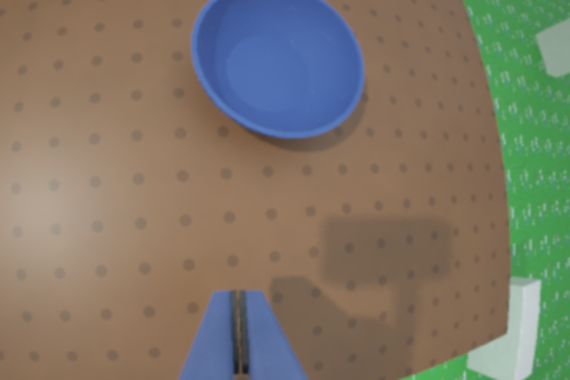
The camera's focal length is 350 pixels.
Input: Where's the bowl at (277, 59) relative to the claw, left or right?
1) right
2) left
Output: 1
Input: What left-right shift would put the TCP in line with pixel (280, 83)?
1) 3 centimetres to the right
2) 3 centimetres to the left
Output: 1
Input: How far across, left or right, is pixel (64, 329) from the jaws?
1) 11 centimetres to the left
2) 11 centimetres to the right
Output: 1
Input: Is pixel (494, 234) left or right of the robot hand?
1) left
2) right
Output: 2
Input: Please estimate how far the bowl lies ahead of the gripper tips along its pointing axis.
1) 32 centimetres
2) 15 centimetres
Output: 2
